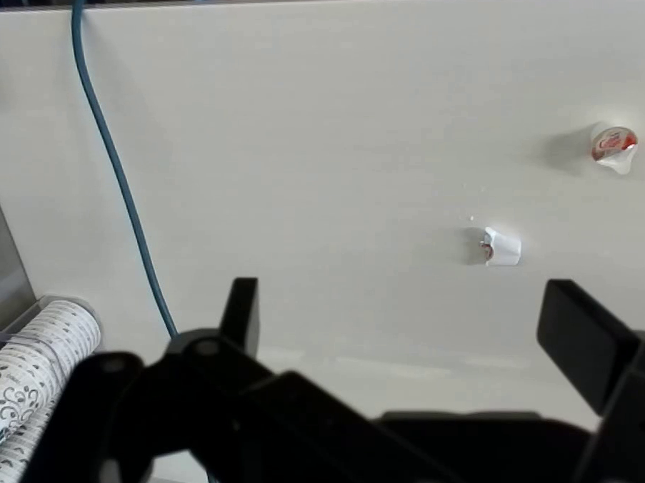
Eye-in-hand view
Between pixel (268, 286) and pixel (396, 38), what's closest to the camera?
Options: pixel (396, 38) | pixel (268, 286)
pixel (396, 38)
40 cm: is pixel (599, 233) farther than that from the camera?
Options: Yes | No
Yes
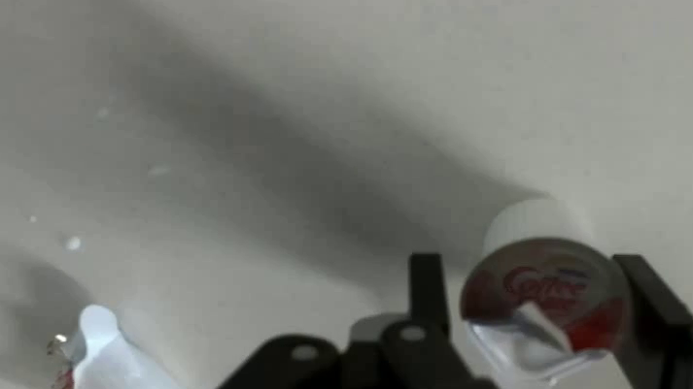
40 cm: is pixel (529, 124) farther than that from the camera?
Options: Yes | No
No
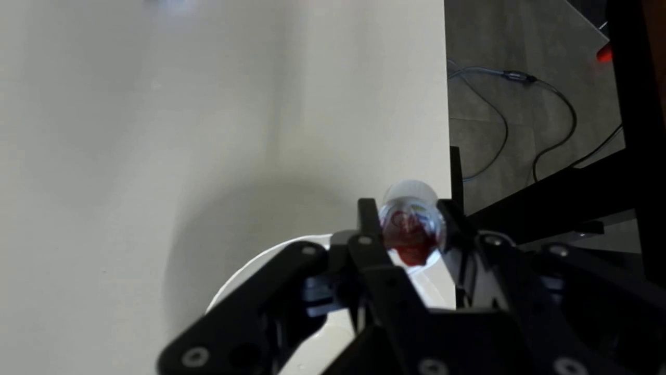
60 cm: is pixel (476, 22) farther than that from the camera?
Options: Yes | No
Yes
